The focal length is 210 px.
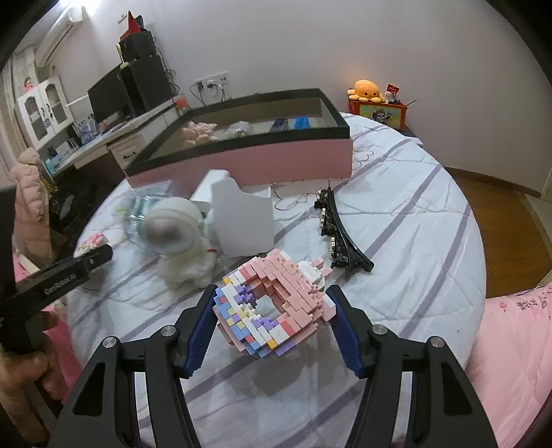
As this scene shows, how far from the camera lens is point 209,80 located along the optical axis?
108.2 centimetres

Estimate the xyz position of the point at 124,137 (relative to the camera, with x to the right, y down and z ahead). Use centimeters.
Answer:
(-83.2, -55.9, 89.4)

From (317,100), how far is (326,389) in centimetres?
43.2

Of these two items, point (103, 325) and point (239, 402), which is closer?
point (239, 402)

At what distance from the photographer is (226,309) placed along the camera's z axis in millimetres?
95

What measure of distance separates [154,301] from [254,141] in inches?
6.94

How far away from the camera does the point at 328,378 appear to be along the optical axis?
10.0 cm

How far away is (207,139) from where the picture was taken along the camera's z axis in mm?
292

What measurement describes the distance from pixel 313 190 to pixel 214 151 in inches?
4.43

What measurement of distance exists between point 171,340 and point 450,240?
0.213 m

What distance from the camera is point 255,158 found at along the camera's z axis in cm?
21.0

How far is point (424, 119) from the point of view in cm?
101.0

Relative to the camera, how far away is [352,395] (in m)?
0.089

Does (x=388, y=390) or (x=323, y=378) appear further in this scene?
(x=323, y=378)

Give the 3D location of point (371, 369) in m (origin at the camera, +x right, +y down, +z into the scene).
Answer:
(0.035, 0.047, 0.059)

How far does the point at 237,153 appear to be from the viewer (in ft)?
0.679

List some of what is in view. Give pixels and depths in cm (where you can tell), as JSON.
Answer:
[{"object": "black hair clip", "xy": [342, 234], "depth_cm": 15.5}, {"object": "pastel block donut", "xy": [273, 303]}]

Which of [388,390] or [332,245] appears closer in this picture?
[388,390]
